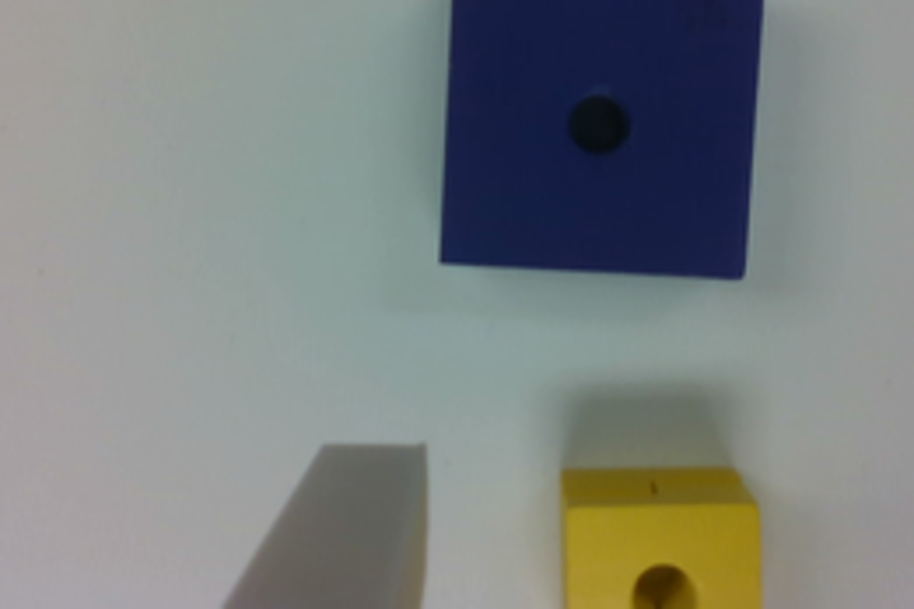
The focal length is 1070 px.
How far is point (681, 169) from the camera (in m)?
0.277
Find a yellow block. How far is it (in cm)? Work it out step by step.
Position in the image: (656, 537)
Edge pixels: (565, 539), (758, 539)
Apparent size = 758 - 565 = 193 px
Physical size ≈ 5.0 cm
Distance = focal length · physical size / apparent size = 1070 · 5.0 / 193 = 27.7 cm
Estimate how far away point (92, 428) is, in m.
0.312
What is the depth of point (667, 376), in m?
0.308
